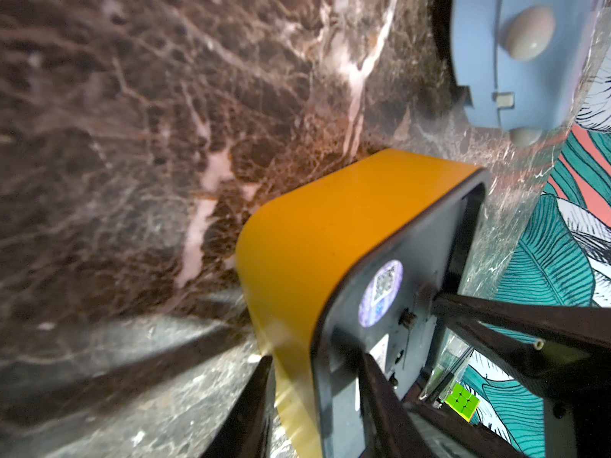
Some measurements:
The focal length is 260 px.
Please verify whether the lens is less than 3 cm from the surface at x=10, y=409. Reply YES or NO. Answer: NO.
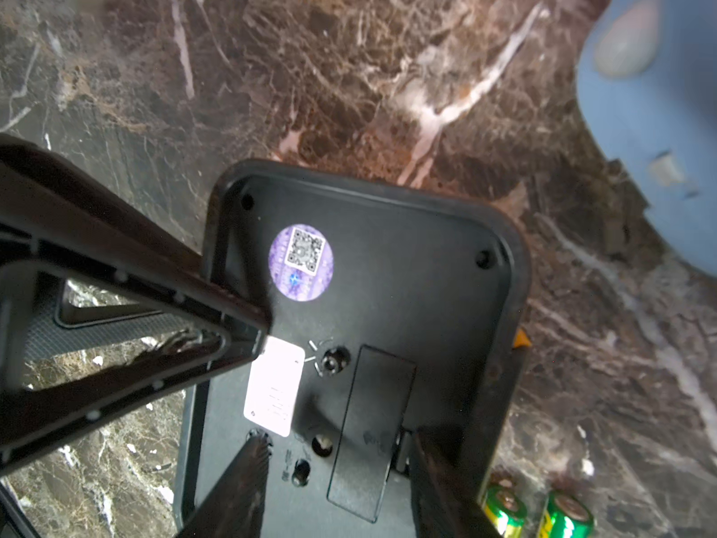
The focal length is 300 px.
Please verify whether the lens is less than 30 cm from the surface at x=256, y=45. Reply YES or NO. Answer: YES.
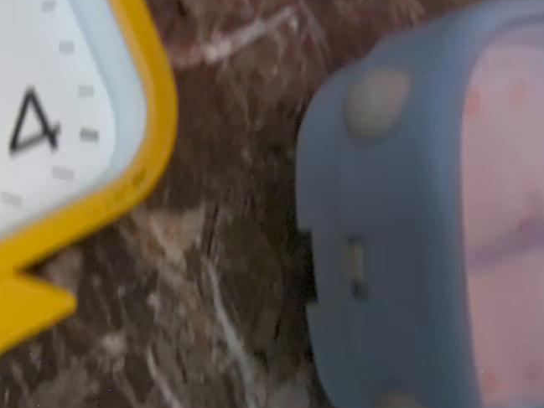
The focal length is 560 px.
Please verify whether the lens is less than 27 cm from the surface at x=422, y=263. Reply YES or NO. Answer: YES.
